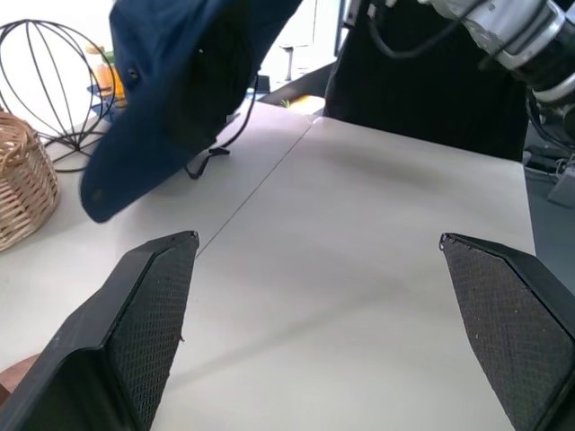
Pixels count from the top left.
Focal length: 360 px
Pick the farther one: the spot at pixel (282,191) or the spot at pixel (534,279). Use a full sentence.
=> Seen from the camera, of the spot at pixel (282,191) and the spot at pixel (534,279) the further one is the spot at pixel (282,191).
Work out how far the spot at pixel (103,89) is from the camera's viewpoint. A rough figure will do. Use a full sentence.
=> Measured from the camera, the spot at pixel (103,89) is 0.62 m away.
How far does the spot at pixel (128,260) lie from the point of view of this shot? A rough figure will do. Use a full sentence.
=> The spot at pixel (128,260) has a depth from the camera of 0.08 m.
